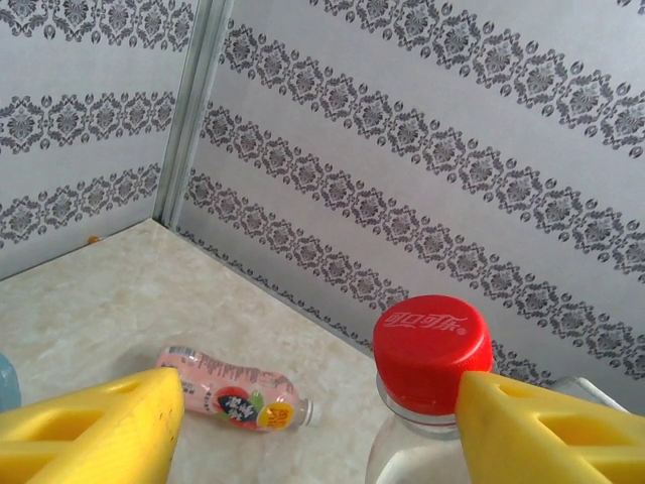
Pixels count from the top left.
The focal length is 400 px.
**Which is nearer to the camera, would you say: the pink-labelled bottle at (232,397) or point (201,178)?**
The pink-labelled bottle at (232,397)

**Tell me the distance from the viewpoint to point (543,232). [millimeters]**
570 millimeters

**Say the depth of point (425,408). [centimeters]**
10.0 centimeters

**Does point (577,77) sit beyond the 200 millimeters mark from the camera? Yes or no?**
Yes

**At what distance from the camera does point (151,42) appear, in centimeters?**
55.9 centimeters

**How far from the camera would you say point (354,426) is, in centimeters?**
54.4 centimeters

